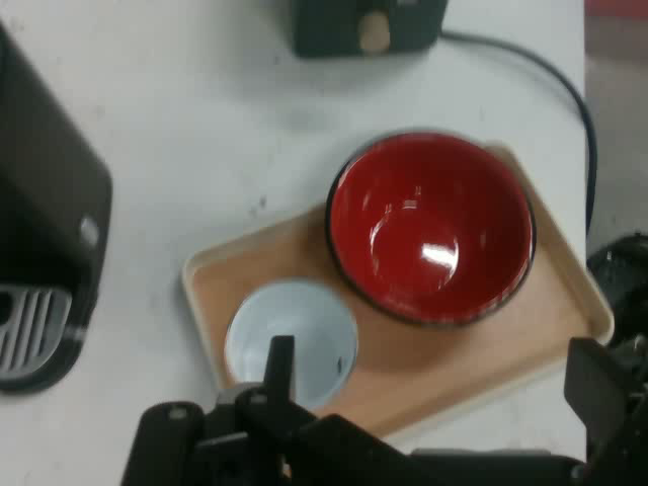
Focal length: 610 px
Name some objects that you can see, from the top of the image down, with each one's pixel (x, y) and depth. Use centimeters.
- black coffee machine: [320, 27]; 52.8 cm
- black coffee machine: [56, 193]; 40.2 cm
- red bowl: [429, 228]; 50.6 cm
- small white bowl: [324, 330]; 46.9 cm
- wooden tray: [403, 375]; 47.1 cm

